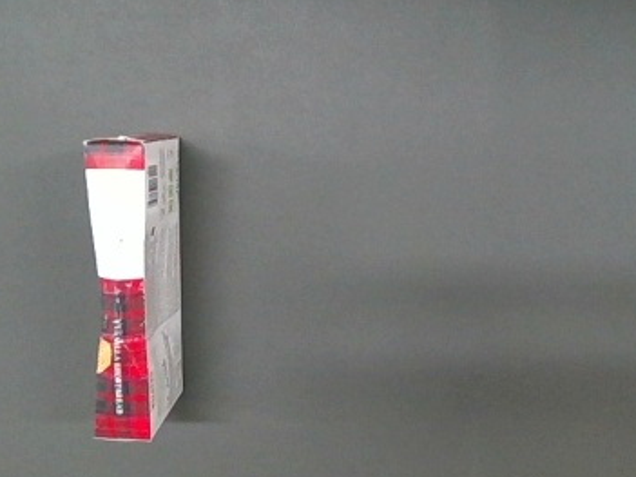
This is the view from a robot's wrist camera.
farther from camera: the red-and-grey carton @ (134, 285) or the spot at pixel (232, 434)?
the spot at pixel (232, 434)
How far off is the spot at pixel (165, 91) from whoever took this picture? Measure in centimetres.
52.8 centimetres
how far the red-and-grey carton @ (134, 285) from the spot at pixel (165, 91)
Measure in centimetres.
15.7 centimetres
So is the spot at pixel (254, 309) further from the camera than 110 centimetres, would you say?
nope
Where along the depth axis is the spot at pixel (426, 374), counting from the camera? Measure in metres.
0.554 metres
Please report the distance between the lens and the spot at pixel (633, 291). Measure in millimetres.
539 millimetres
